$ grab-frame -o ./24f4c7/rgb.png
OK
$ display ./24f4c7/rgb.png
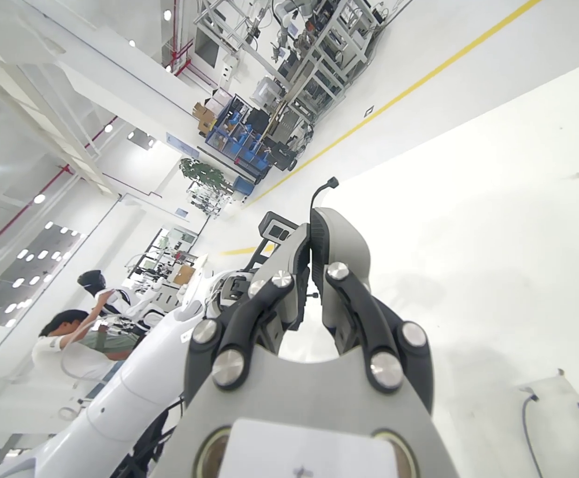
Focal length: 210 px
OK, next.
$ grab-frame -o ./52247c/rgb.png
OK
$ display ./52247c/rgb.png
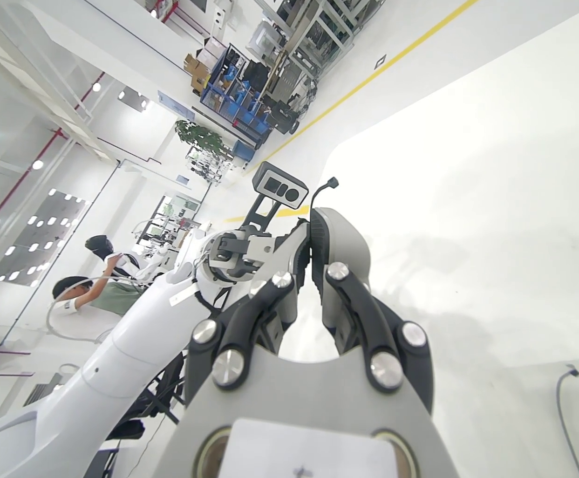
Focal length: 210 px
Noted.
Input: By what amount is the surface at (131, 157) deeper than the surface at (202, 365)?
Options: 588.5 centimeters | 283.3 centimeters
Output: 588.5 centimeters
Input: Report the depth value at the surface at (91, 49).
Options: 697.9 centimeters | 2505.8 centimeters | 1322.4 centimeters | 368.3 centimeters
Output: 368.3 centimeters
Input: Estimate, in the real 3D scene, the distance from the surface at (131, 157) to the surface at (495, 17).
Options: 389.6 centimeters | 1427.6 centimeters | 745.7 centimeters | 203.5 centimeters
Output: 745.7 centimeters
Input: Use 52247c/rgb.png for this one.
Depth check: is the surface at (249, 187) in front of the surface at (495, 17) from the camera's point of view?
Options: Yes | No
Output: No
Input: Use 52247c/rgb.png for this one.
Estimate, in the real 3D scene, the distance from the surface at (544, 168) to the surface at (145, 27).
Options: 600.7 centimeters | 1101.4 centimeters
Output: 600.7 centimeters
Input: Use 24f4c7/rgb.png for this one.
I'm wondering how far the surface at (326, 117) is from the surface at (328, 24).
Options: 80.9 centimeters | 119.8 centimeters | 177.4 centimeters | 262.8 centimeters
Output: 119.8 centimeters
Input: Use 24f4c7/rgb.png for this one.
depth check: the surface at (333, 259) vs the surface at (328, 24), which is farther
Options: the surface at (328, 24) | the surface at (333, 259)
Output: the surface at (328, 24)
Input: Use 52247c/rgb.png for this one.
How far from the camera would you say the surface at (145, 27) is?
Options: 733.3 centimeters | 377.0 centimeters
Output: 377.0 centimeters
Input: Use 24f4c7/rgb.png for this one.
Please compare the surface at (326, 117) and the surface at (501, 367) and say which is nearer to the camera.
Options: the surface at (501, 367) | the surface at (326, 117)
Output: the surface at (501, 367)
